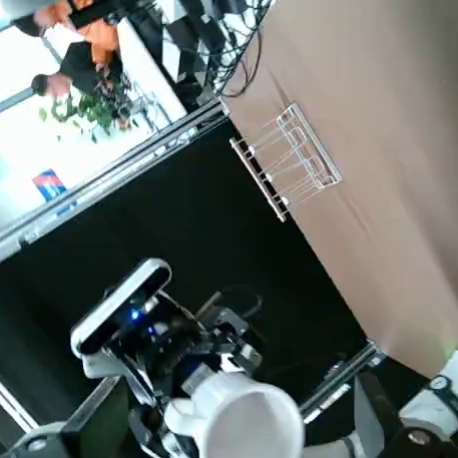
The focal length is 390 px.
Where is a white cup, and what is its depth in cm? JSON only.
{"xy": [245, 423], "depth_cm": 32.5}
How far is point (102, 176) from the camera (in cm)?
132.9
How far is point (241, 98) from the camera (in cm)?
122.2
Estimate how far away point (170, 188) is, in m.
1.418
